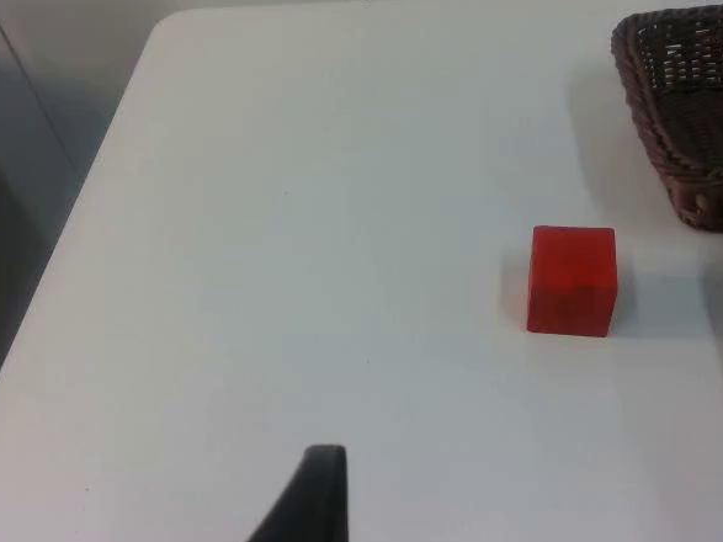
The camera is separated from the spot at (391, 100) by 65 centimeters.
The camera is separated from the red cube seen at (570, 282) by 44 centimeters.
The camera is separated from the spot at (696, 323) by 47 centimeters.
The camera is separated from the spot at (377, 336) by 49 centimeters.
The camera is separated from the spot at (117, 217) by 59 centimeters.
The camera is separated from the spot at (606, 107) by 62 centimeters.
